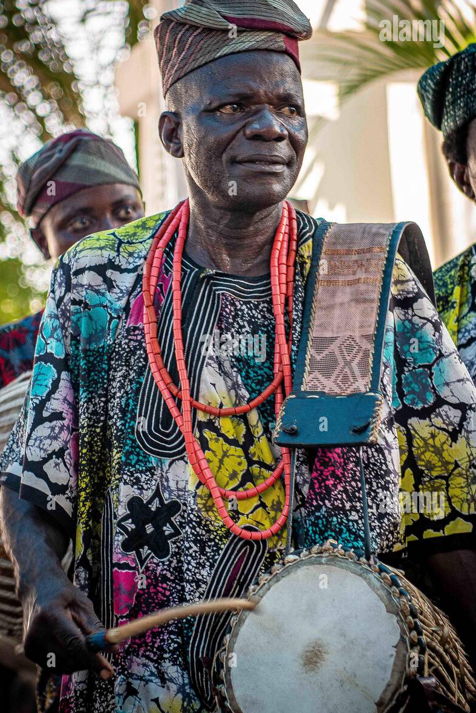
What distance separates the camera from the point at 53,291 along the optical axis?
121 inches

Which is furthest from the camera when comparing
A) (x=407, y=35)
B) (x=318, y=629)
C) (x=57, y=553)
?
(x=407, y=35)

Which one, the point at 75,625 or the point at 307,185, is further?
the point at 307,185

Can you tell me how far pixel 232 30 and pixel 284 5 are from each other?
0.19m

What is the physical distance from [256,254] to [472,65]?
4.48 ft

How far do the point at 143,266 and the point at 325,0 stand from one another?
171 inches

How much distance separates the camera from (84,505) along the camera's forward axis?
2865 millimetres

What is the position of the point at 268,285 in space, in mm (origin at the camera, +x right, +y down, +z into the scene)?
(84, -199, 3049)

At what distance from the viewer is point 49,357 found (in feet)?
9.73

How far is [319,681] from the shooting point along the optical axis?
7.52 ft

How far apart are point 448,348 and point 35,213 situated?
8.50ft

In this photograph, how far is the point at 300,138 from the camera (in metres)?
2.99

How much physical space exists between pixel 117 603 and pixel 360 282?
1052 millimetres

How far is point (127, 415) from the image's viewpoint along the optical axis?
2.88 meters

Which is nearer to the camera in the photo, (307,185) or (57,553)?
(57,553)

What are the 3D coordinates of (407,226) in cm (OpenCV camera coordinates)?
(48, -37, 309)

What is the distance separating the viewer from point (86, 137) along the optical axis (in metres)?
4.89

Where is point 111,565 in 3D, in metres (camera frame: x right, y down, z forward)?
(-0.32, 0.53, 2.79)

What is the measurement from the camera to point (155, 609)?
2.71m

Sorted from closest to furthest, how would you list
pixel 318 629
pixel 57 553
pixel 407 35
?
pixel 318 629, pixel 57 553, pixel 407 35

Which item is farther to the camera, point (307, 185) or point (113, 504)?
point (307, 185)

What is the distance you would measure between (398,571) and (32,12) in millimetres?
8660

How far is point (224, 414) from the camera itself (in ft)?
9.32
